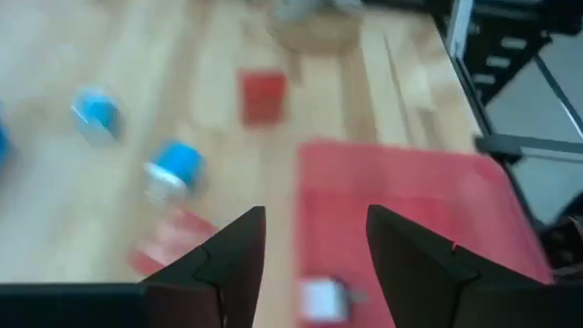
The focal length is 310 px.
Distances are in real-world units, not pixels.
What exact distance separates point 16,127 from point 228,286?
35.5 centimetres

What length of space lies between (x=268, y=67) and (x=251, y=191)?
7.24 inches

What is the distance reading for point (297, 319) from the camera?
0.245 metres

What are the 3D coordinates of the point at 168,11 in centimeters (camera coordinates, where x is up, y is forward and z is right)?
(21.7, 44.2, -17.4)

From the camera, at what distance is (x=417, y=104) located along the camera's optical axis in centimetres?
41.1

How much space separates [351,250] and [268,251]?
0.243 ft

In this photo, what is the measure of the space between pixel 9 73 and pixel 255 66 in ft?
0.884

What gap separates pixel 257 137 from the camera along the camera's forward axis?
1.114 feet

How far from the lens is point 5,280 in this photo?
230mm

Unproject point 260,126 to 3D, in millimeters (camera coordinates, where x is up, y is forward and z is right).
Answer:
(42, 350, -34)

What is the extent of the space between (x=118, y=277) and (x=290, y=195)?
15.9 centimetres

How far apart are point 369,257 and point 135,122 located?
0.270 metres

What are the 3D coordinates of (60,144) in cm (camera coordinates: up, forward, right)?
(1.9, 29.9, -22.2)

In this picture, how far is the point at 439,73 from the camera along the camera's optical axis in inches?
18.01

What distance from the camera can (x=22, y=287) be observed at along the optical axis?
3.5 centimetres

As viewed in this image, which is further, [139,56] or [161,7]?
[161,7]

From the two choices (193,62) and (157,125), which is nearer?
(157,125)

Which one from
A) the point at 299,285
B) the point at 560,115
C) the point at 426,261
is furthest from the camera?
the point at 560,115

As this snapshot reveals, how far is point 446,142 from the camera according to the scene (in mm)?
378

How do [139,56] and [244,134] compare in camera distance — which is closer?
[244,134]

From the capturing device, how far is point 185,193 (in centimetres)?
28.7

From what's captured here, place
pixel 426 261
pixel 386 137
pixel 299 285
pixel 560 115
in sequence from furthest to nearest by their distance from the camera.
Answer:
pixel 560 115 → pixel 386 137 → pixel 299 285 → pixel 426 261

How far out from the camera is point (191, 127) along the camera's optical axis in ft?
1.097
